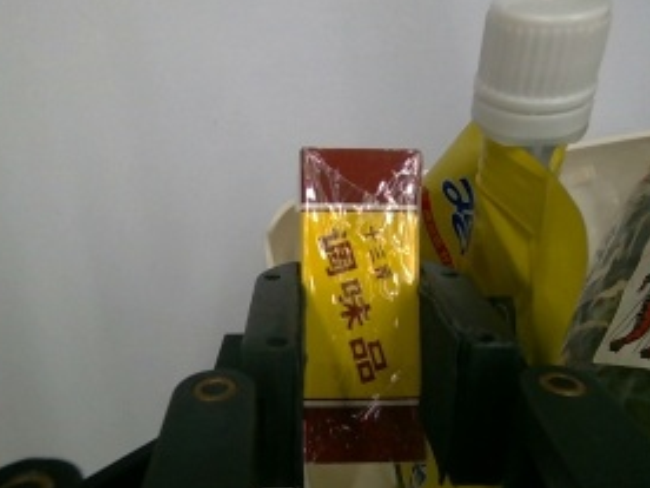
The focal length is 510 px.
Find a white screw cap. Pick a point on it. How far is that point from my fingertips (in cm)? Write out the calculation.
Where the fingertips would meet: pixel (352, 299), depth ≈ 11.2 cm
White screw cap: pixel (535, 64), depth ≈ 10.0 cm
Ahead = object depth − fingertip depth = 10.0 − 11.2 = -1.2 cm
Right of the fingertips ≈ 3.5 cm
Down from the fingertips ≈ -4.7 cm
Total distance = √(ahead² + right² + down²) = √((-1.2)² + 3.5² + (-4.7)²) = 6.0 cm
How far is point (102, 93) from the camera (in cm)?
28.1
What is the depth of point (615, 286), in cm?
21.9
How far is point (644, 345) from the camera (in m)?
0.188
